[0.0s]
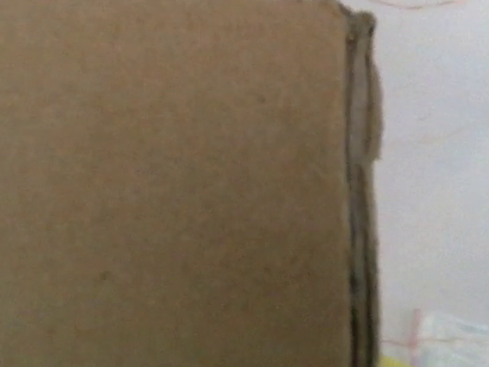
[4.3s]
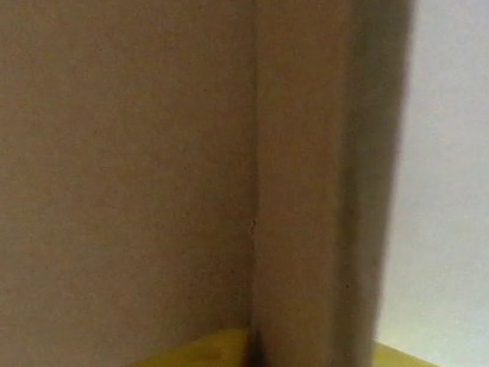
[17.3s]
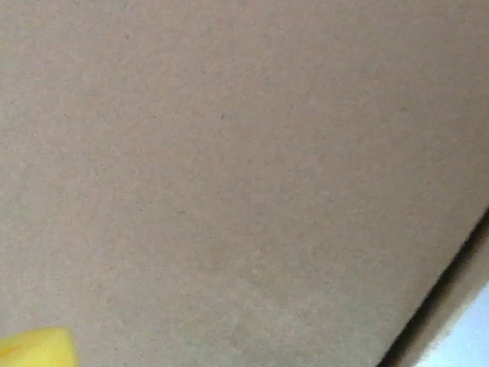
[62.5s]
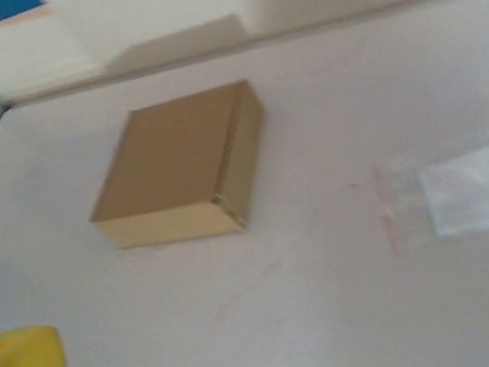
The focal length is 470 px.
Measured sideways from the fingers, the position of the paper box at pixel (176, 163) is 10.6 centimeters left.
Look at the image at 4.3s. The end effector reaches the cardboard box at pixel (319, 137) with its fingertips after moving 0.4 centimeters right, 5.2 centimeters up and 1.5 centimeters back.
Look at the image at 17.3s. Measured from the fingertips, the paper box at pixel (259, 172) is 3.7 centimeters away.
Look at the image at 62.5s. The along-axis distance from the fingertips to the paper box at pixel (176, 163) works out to 34.4 centimeters.
